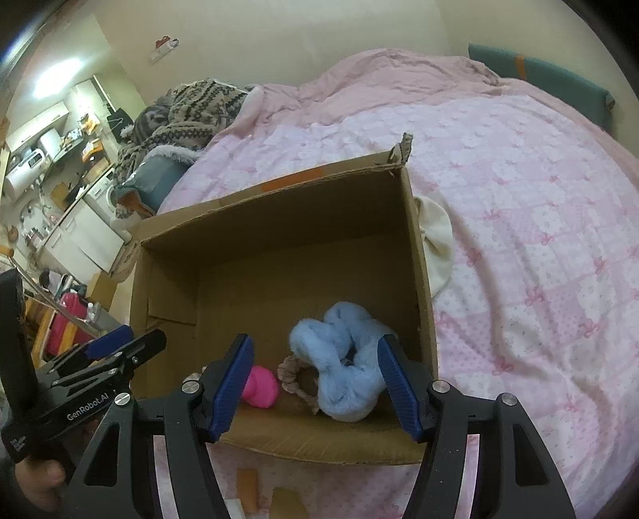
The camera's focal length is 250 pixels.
what depth is pixel column 371, row 163 at
Tell me briefly.
Answer: Maybe 29.8 centimeters.
Estimate the distance from the camera to pixel column 134, row 221. Answer in a sentence.
Answer: The depth is 68.5 centimeters.
Compute the depth of pixel column 151, row 341 in camera coordinates. Tell me briefly.
Answer: Around 15.2 centimeters.
closest to cam between pixel column 266, row 339 and pixel column 412, row 88? Tell me briefly.
Answer: Going with pixel column 266, row 339.
Is pixel column 471, row 278 less than 39 centimeters away from where the picture was taken? Answer yes or no.
Answer: yes
distance from camera to pixel column 457, row 297? Answer in a sentence.
Answer: I'd say 23.3 centimeters.
Please determine how far apart pixel column 134, row 221 and pixel column 412, row 88 are. Tell me briefly.
Answer: roughly 119.6 centimeters
